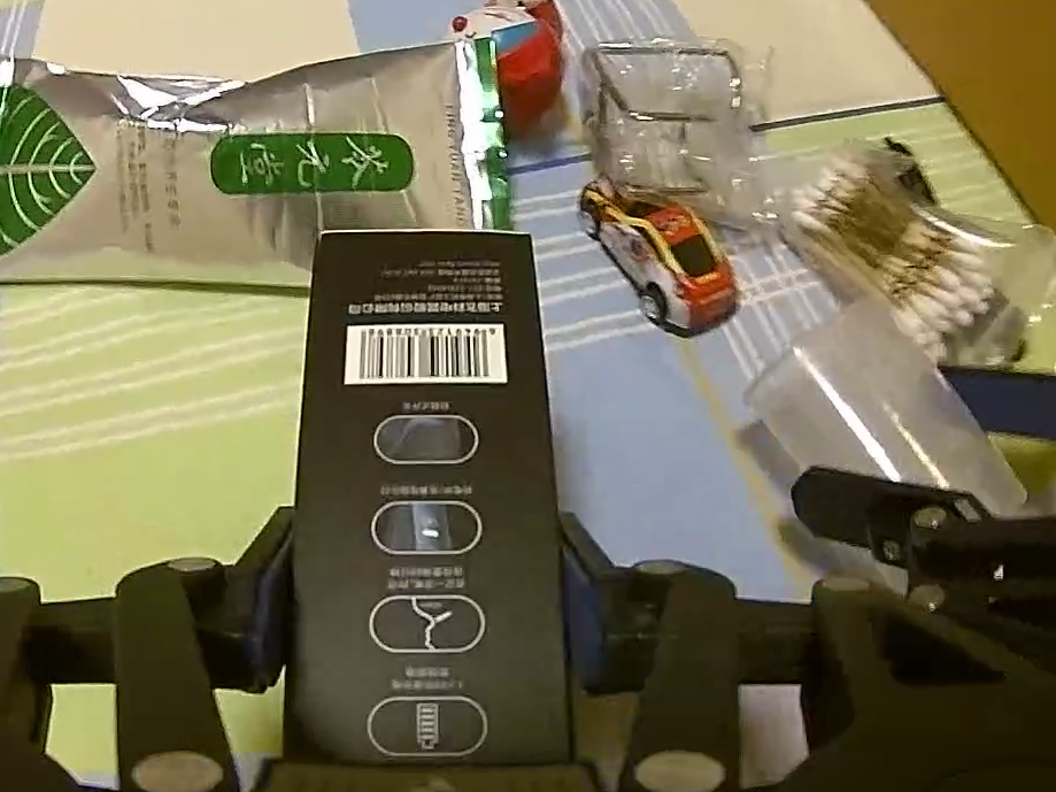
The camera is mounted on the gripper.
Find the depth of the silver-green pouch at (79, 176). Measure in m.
It's roughly 0.255 m from the lens.
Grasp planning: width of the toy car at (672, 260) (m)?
The toy car at (672, 260): about 0.029 m.
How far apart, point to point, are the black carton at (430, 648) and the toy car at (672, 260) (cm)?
Somewhere around 17.0 cm.
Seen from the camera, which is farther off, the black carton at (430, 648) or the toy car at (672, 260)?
Looks like the toy car.
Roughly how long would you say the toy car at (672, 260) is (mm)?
52 mm end to end.
